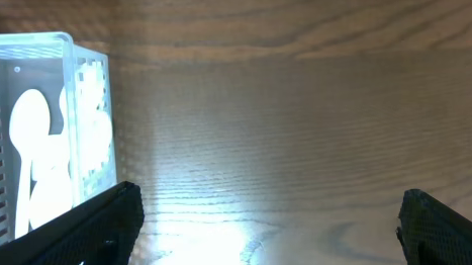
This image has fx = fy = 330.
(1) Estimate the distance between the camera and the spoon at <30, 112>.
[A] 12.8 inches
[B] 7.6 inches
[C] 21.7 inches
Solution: [A] 12.8 inches
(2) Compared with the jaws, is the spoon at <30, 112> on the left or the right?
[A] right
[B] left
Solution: [B] left
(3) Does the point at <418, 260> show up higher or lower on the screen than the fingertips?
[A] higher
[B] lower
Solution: [B] lower
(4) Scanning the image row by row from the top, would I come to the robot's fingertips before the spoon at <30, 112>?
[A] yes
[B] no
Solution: [B] no
